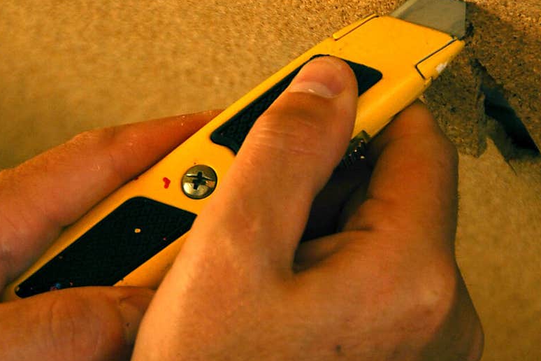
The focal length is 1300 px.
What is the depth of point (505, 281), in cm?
41.1
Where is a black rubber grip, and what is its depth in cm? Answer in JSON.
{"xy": [112, 247], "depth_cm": 37.5}
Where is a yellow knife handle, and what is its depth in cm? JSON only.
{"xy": [212, 151], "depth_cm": 37.4}
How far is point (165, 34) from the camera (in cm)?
44.6
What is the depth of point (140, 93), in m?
0.446
